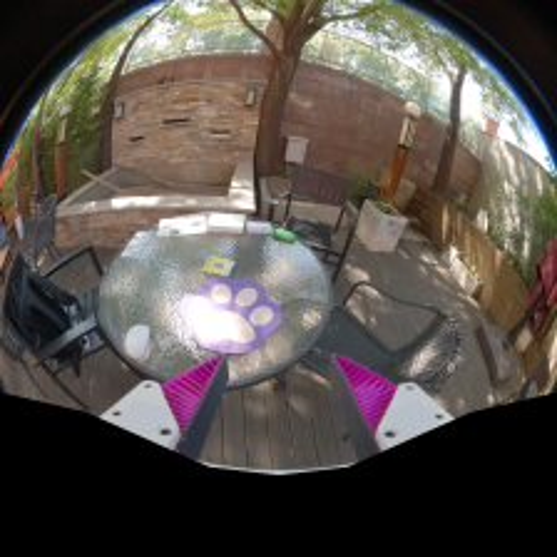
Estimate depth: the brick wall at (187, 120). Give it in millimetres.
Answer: I'd estimate 2429 millimetres.
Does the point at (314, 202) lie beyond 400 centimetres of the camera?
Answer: No
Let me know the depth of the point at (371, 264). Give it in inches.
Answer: It's about 89.4 inches away.
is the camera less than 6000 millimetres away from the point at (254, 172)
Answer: Yes
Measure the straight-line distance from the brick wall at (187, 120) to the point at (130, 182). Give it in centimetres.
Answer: My estimate is 148.1 centimetres.
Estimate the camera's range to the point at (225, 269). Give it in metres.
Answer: The camera is 0.688 metres from the point at (225, 269).
